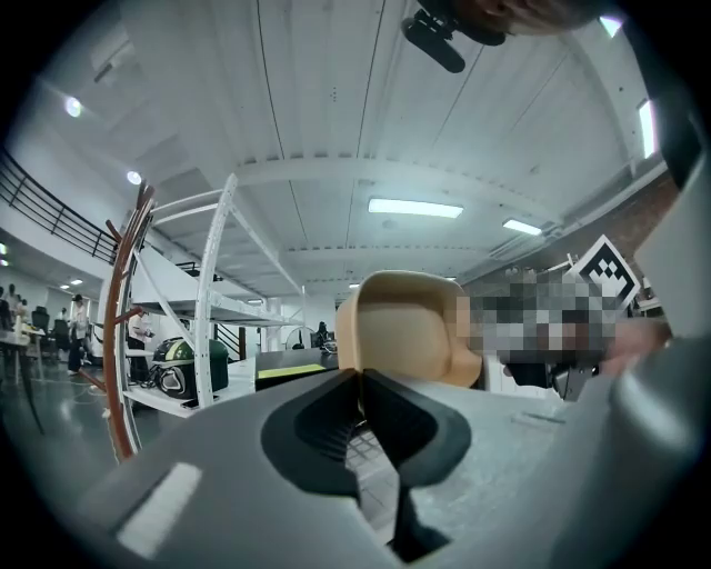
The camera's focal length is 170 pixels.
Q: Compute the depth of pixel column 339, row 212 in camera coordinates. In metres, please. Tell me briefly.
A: Somewhere near 2.3 meters.
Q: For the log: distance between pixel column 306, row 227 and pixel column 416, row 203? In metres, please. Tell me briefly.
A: The distance is about 1.7 meters.
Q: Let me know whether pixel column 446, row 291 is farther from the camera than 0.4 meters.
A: no
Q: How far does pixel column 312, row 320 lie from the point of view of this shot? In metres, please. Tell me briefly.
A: Roughly 4.9 meters from the viewpoint.
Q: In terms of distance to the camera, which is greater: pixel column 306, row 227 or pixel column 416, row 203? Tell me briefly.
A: I think pixel column 306, row 227.
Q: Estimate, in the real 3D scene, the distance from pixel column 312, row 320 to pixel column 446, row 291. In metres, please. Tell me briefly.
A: Around 5.0 meters.
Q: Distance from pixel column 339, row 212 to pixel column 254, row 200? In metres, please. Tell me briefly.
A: About 1.1 meters.
